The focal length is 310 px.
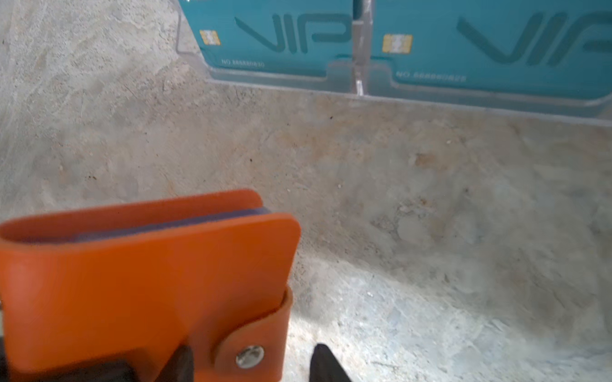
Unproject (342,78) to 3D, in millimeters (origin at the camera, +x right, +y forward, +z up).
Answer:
(16, 156, 51)

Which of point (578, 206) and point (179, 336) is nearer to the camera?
point (179, 336)

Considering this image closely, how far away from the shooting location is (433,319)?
0.536 ft

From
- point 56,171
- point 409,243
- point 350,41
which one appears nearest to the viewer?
point 350,41

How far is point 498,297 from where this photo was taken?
157 mm

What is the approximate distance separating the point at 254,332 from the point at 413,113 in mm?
124

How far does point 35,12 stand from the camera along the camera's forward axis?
0.235 meters

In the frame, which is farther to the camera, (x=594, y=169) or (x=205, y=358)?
(x=594, y=169)

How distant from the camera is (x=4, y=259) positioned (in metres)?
0.051

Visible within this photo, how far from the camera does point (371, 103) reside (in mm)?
168

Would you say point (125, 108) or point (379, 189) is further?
point (125, 108)

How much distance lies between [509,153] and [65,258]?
0.564 feet

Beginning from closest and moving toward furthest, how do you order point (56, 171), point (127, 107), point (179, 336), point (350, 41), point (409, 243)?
1. point (179, 336)
2. point (350, 41)
3. point (409, 243)
4. point (127, 107)
5. point (56, 171)

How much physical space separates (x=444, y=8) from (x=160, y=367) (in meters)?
0.147

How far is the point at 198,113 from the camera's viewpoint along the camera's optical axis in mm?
194

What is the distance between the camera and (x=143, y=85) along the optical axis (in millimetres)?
205

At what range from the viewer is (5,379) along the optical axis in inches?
2.60

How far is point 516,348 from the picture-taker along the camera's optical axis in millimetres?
156

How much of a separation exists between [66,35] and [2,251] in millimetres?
263

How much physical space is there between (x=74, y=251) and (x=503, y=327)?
173 mm

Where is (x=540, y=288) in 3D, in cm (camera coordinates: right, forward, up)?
(9.7, 15.4, -3.9)

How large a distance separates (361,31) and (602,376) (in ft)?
0.536

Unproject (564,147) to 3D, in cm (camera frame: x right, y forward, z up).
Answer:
(10.4, 15.1, 1.7)
